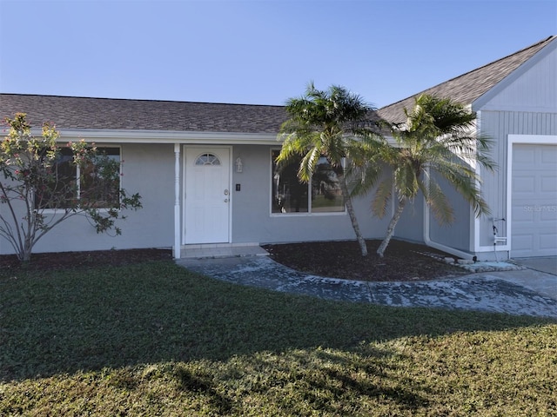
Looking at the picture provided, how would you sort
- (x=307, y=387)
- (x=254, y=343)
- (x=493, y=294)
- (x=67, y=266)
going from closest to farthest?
1. (x=307, y=387)
2. (x=254, y=343)
3. (x=493, y=294)
4. (x=67, y=266)

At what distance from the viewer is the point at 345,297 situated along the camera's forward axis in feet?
16.7

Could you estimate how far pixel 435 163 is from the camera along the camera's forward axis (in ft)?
21.3

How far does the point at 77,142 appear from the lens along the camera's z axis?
6.90 m

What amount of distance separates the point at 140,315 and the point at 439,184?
22.4ft

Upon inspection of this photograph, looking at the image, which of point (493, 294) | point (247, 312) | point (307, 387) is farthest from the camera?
point (493, 294)

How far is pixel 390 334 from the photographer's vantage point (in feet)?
12.6

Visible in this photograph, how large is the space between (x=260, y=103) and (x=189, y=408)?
1047cm

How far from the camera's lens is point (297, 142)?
21.1ft

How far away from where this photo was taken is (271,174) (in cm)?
875

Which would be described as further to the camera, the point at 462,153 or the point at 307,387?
the point at 462,153

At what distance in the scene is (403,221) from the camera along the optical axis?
967cm

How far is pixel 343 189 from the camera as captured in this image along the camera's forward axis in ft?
23.2

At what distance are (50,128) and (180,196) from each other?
2.82 m

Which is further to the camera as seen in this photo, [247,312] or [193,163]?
[193,163]

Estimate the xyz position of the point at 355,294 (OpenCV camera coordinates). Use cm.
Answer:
(113, 125, 525)

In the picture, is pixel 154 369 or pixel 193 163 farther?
pixel 193 163

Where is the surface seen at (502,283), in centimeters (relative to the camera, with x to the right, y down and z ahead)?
(364, 122, 582)

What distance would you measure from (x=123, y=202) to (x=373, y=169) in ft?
16.0

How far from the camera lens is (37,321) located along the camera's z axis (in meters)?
4.06

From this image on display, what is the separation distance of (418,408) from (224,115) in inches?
324

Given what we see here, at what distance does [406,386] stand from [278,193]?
20.8 ft

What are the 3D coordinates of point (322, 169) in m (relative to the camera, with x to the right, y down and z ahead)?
(1.09, -0.96, 8.86)
